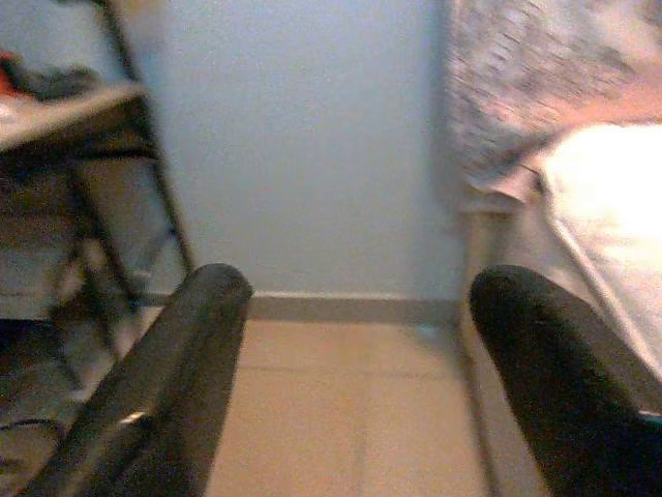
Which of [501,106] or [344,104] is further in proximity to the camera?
[344,104]

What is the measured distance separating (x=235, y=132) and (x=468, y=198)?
505mm

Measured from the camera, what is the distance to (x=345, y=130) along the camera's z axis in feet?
2.871

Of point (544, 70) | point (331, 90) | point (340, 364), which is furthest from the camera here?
point (340, 364)

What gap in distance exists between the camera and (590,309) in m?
0.076

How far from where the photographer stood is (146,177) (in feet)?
3.249

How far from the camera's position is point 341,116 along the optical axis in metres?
0.863

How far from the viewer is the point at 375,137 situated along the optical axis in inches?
34.30

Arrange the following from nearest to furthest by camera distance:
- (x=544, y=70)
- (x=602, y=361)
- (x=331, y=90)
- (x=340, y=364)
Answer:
(x=602, y=361) → (x=544, y=70) → (x=331, y=90) → (x=340, y=364)

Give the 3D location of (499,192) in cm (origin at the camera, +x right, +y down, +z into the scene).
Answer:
(26.0, -8.2, 64.7)

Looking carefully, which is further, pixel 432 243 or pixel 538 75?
pixel 432 243

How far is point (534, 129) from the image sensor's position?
612mm

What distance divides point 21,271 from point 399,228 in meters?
0.833

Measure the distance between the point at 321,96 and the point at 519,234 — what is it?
472mm

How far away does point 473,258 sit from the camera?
829 millimetres

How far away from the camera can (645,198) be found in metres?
0.436

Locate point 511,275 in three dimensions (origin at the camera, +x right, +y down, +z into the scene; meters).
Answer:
(0.039, 0.007, 0.090)

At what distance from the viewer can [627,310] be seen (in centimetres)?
36.9

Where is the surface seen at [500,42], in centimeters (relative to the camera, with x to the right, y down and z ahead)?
(24.9, -29.5, 61.4)

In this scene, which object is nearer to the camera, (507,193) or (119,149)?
(507,193)

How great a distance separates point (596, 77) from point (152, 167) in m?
0.841

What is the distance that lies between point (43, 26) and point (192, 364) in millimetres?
1061

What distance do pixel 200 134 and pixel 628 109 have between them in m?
0.779
